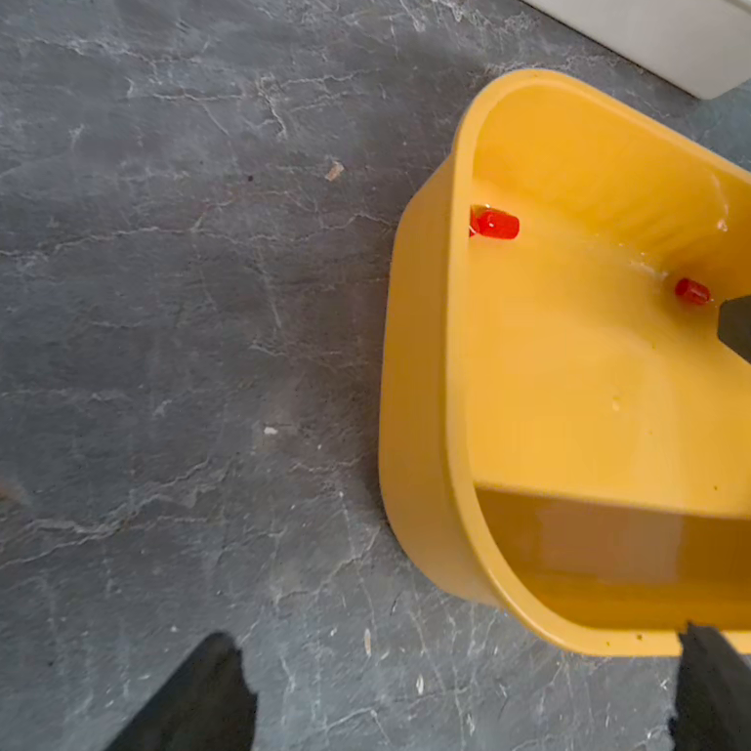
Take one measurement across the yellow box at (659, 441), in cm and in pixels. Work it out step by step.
True size: about 16.3 cm
Endpoints: (659, 124), (659, 653)
Size in pixels = 653 - 124 = 529 px
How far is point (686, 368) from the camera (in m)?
0.308
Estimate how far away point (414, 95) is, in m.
0.268
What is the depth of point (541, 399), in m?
0.255
